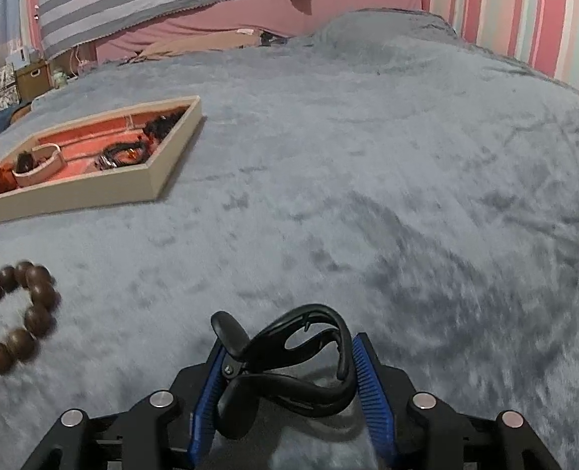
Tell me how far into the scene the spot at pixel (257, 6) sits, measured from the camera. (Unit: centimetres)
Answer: Around 142.4 centimetres.
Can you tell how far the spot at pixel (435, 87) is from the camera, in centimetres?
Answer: Around 44.9 centimetres.
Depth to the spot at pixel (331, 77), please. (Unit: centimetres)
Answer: Around 67.5 centimetres.
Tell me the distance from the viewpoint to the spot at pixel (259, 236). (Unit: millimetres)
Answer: Around 211 millimetres.
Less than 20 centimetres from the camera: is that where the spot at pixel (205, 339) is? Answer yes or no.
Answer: Yes.
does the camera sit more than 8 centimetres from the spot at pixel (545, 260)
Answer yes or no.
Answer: Yes.
